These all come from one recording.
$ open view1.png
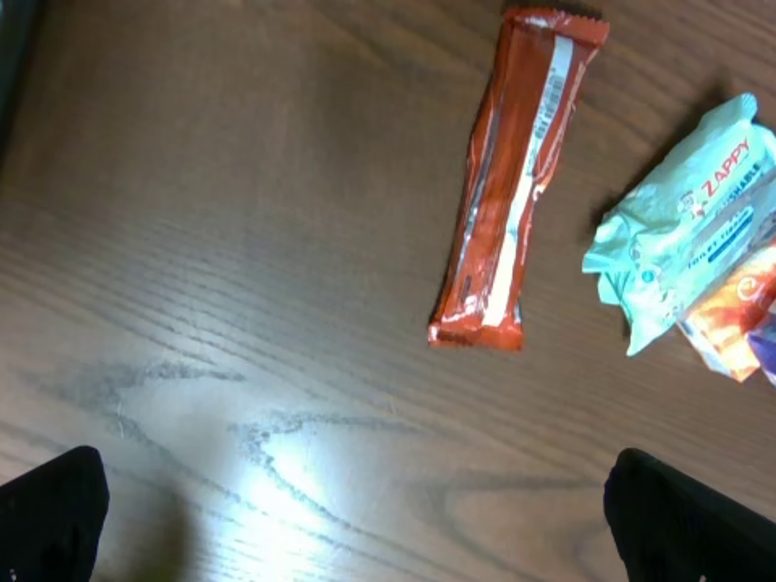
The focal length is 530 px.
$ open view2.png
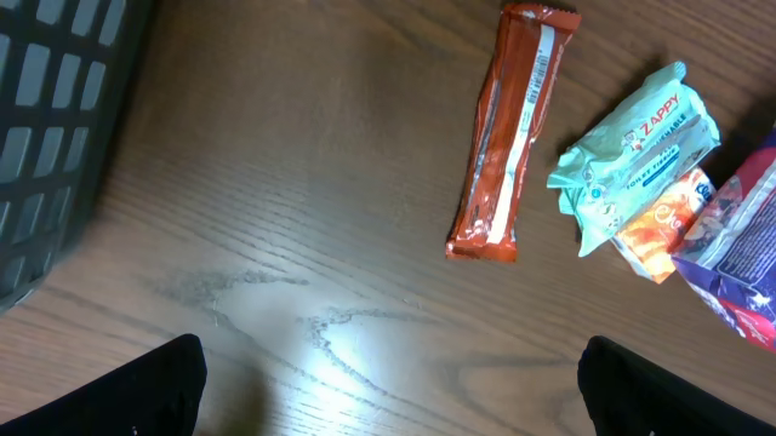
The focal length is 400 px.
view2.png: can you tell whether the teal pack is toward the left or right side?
right

